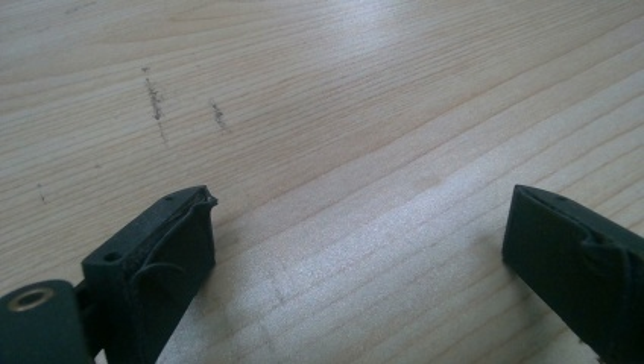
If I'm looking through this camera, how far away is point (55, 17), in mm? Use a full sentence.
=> In camera coordinates, point (55, 17) has a depth of 152 mm.
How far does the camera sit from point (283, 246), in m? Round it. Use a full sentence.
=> The range from the camera to point (283, 246) is 0.10 m.
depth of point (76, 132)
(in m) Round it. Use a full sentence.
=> The distance between the lens and point (76, 132) is 0.12 m.
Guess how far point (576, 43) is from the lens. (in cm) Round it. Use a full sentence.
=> Point (576, 43) appears at a camera distance of 14 cm.
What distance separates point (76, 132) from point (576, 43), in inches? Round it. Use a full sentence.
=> A straight line from point (76, 132) to point (576, 43) would be 8 in long.
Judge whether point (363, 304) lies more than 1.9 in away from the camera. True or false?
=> true
